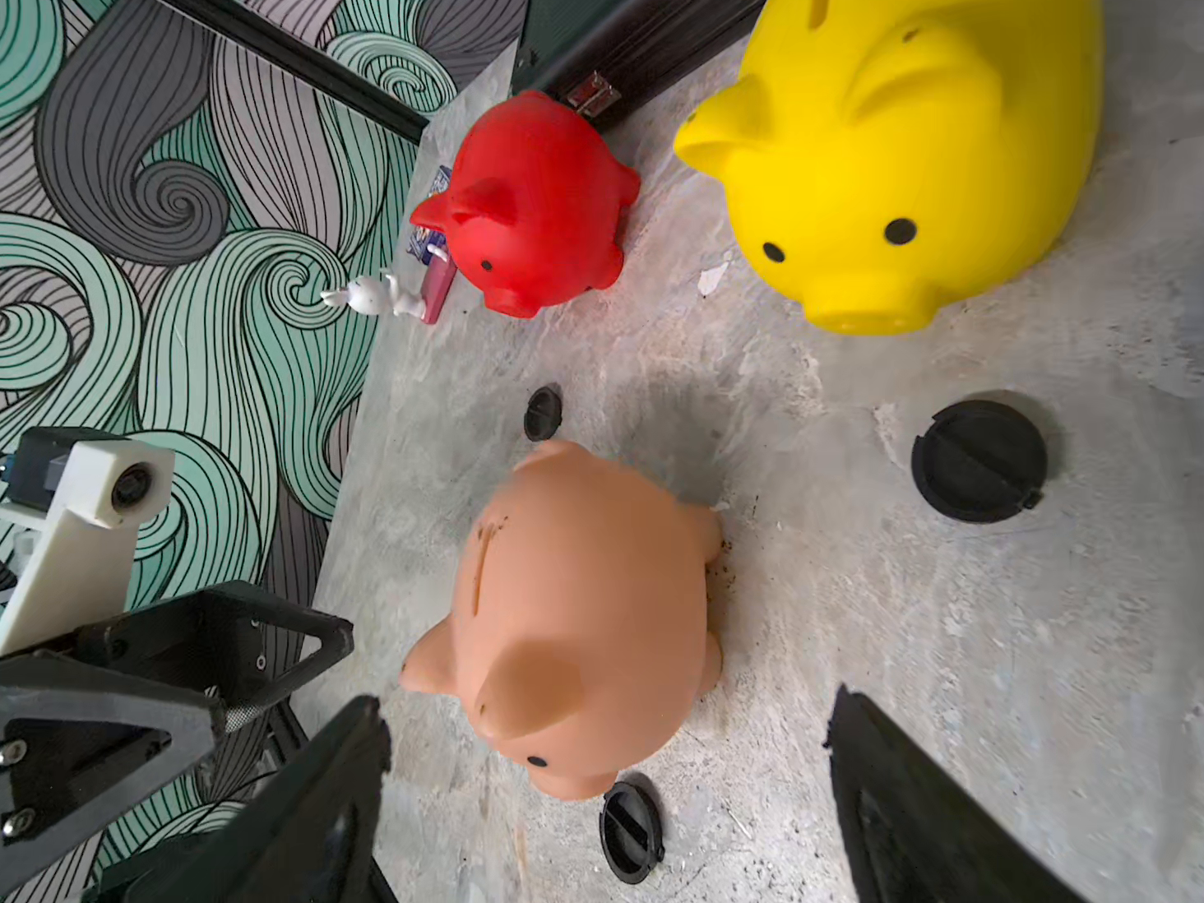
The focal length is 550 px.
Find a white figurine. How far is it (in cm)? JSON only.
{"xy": [368, 297], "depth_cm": 52.9}
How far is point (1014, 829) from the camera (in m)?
0.158
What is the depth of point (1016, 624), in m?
0.168
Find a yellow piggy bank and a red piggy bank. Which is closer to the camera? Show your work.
Yellow piggy bank: pixel (894, 142), depth ≈ 13.3 cm
Red piggy bank: pixel (538, 194), depth ≈ 30.5 cm
Comparison: 13.3 < 30.5
Answer: yellow piggy bank
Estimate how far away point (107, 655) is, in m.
0.230
